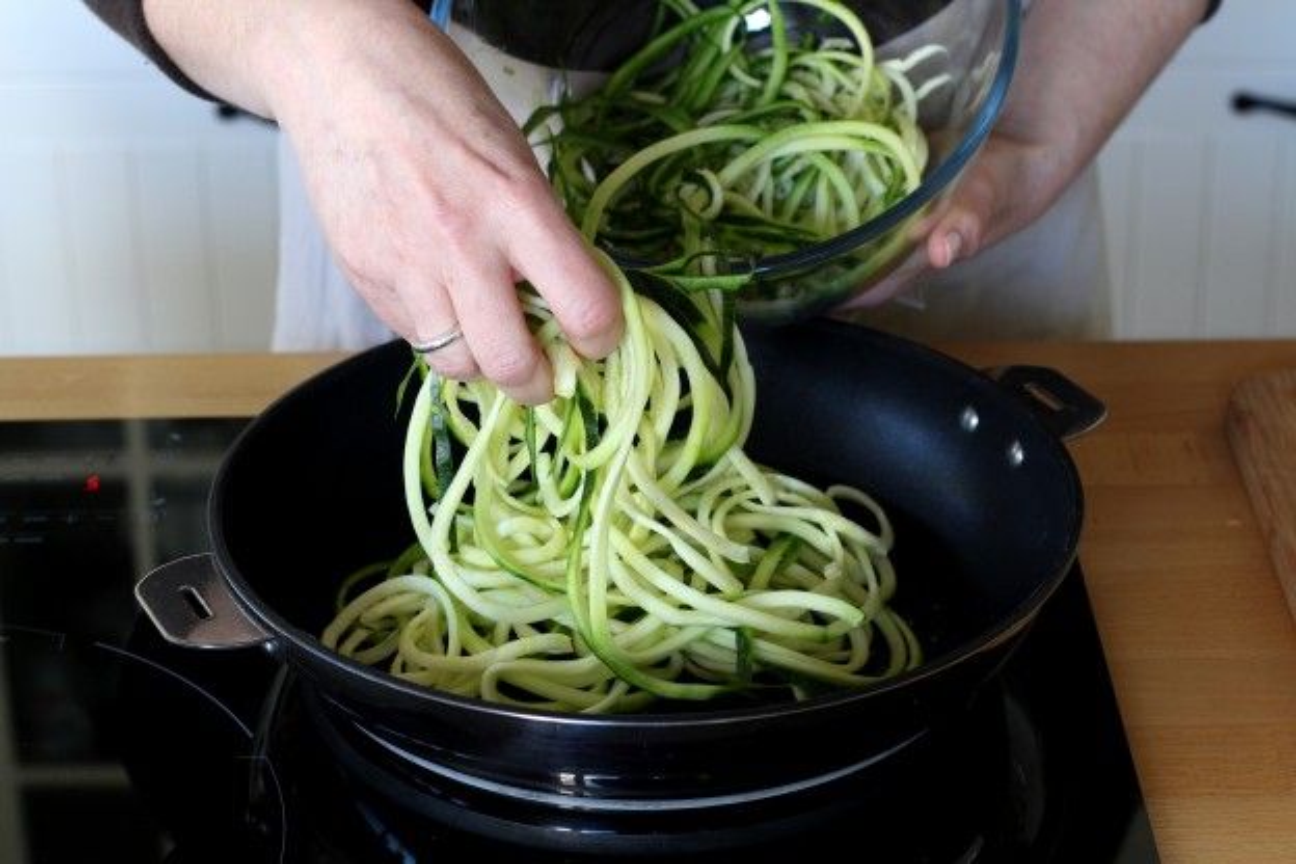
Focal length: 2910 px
<question>For the white apron at pixel 933,312 and the black wok at pixel 811,422, which is farther from the camera? Reply in plain English.</question>
<answer>the white apron</answer>
<question>Can you tell how far the spot at pixel 711,171 is from the camera? (in cm) A rough figure will do. Reply in plain English.</question>
<answer>95 cm or so.</answer>
<question>Please compare the spot at pixel 187,514 and the spot at pixel 568,738 and say which is nearer to the camera. Reply in plain English.</question>
<answer>The spot at pixel 568,738.</answer>
<question>Tell me if the spot at pixel 719,69 is beyond 61 cm from the camera.</question>
<answer>Yes</answer>
<question>Taking depth into account, what's the distance between the black wok at pixel 811,422 and the white apron at pixel 933,312? (in cm) A rough figure will do. Reply in plain English.</question>
<answer>They're about 23 cm apart.</answer>
